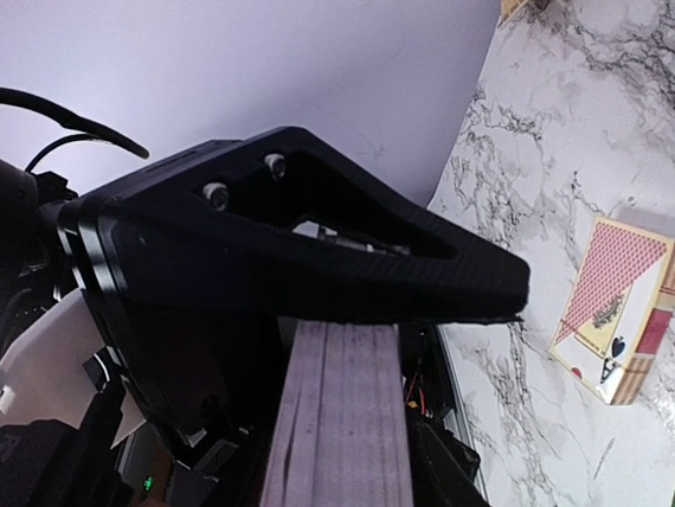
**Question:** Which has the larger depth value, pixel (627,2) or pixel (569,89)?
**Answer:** Pixel (569,89).

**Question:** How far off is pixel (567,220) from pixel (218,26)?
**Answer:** 44.5cm.

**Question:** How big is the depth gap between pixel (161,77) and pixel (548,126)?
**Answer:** 17.4cm.

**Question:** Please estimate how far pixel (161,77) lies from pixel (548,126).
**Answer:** 46.4cm.

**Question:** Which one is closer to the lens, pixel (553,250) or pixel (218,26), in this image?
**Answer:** Pixel (553,250).

